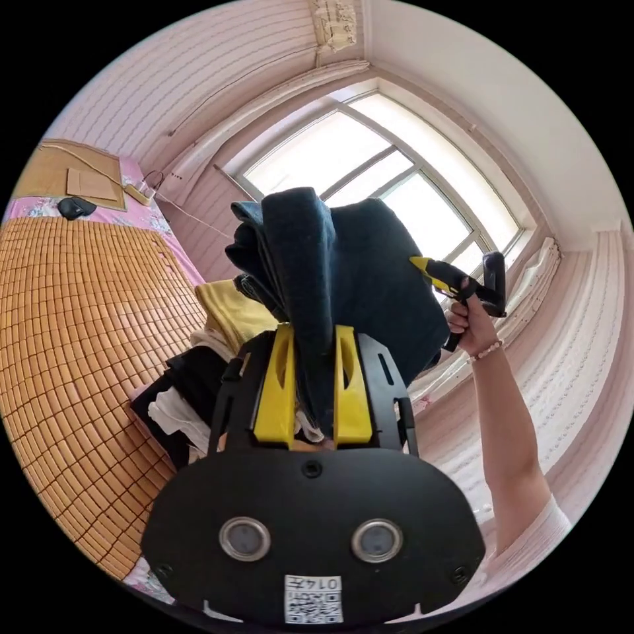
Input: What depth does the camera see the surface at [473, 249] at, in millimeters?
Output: 1084mm.
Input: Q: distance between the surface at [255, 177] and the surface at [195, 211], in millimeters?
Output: Estimated: 629mm.
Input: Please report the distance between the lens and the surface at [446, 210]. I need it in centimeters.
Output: Roughly 109.0cm.
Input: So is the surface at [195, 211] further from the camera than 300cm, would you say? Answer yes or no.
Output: no
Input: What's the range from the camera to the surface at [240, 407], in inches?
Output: It's roughly 2.7in from the lens.
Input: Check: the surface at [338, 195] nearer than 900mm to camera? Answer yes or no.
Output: no
